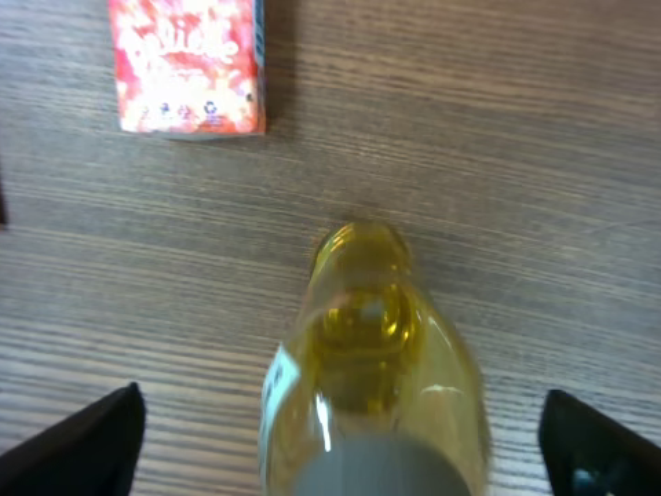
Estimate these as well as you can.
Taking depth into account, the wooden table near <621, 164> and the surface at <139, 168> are 214 millimeters apart.
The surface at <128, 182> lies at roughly 204 millimeters from the camera.
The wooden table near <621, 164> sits 191 millimeters from the camera.
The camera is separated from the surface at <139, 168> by 203 millimeters.
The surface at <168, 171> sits 202 millimeters from the camera.
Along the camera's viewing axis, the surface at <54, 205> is 209 millimeters out.
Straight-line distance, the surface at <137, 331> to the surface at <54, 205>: 70 millimeters.
